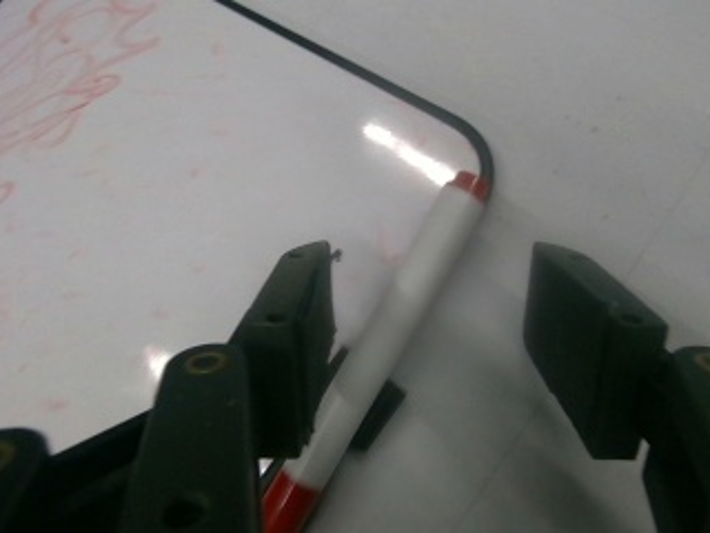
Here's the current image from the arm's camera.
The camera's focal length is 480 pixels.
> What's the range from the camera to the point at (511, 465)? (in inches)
Roughly 4.0in.
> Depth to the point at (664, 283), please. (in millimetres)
That's 104mm.
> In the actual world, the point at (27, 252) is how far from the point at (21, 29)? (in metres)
Approximately 0.094m.
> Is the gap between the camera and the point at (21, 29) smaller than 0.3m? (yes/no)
yes
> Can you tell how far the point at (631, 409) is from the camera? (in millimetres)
I'd estimate 71mm.
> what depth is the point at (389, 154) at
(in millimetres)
Approximately 131mm.
